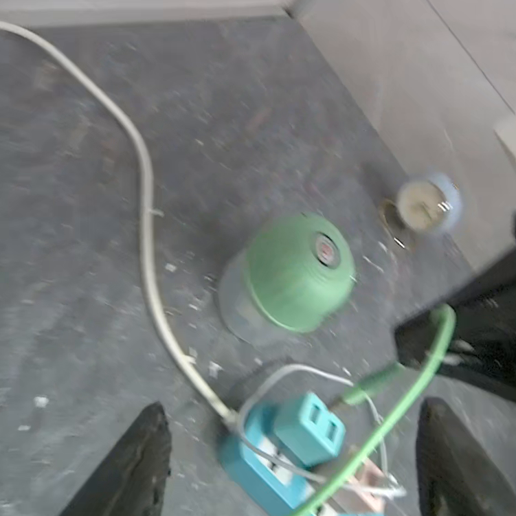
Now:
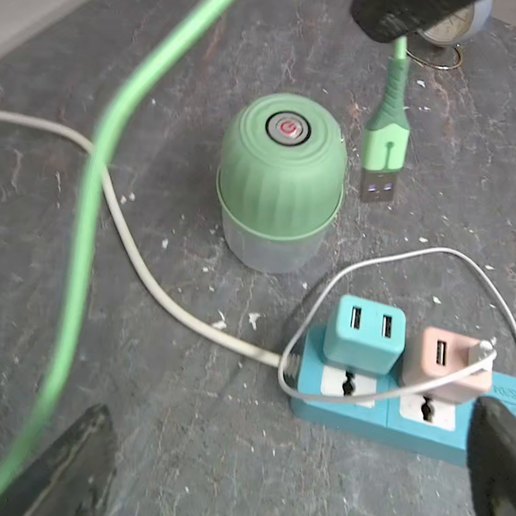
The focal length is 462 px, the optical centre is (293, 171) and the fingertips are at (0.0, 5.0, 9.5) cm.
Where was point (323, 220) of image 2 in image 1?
[309, 325]
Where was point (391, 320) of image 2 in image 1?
[335, 428]
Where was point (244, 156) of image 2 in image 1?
[293, 253]
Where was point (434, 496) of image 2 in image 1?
out of view
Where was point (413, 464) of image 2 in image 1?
out of view
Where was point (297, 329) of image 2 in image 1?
[250, 396]
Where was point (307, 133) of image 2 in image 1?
[335, 261]
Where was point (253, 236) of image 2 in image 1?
[255, 308]
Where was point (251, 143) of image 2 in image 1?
[302, 247]
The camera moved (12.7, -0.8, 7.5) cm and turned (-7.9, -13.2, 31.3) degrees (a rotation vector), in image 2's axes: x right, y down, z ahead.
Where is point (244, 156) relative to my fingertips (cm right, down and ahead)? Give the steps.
Match in image 1: (293, 253)
Lens distortion: small
Corrected for the turn = (293, 253) rotated by (7.9, 13.2, -31.3) degrees = (422, 152)
Shift in x = 422 − 244 = 178 px
Pixels from centre = 422 − 293 = 129 px
Depth = (focal length × move right − pixels from centre × move ahead) / shift = (462 × 12.7 − 129 × 7.5) / 178 = (5867.4 − 967.5) / 178 = 4899.9 / 178 = 27.5 cm
Right of the camera = (x − centre x) × depth / focal length = (244 − 293) × 27.5 / 462 = -2.9 cm
Down from the camera = (y − centre y) × depth / focal length = (156 − 171) × 27.5 / 462 = -0.9 cm
From the fingertips = (right, down, depth) − fingertips = (-2.9, -0.9, 27.5) − (0.0, 5.0, 9.5) = (-2.9, -5.9, 18.0) cm
Between the fingers? no
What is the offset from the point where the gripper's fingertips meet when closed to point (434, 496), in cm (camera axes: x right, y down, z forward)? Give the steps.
Match in image 1: out of view, so can't triangulate
Depth ≈ 27.8 cm
Right of the camera ≈ 8.5 cm
Down from the camera ≈ 18.4 cm
From the fingertips = (right, down, depth) − fingertips = (8.5, 18.4, 27.8) − (0.0, 5.0, 9.5) = (8.5, 13.4, 18.3) cm
Between the fingers? no
